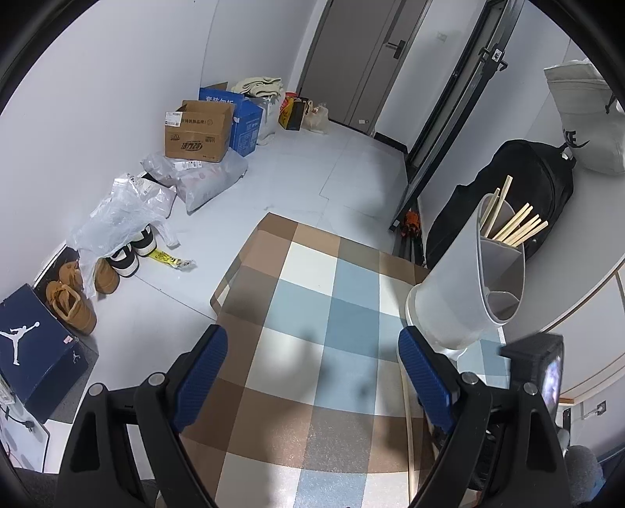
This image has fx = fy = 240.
Let me know the depth of the checked tablecloth @ column 297, row 313. Report lengths in millimeters. Answer in JSON.
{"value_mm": 246}
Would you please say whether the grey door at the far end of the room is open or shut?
The grey door is shut.
Which has the larger distance to the camera, the white divided utensil holder @ column 465, row 289 or the surface at column 186, row 314? Answer in JSON.
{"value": "surface at column 186, row 314"}
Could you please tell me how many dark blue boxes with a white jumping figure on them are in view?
There is one such box in view.
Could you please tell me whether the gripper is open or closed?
The gripper is open.
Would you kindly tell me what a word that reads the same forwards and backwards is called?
A palindrome
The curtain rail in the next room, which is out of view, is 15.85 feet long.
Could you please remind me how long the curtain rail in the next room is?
15.85 feet
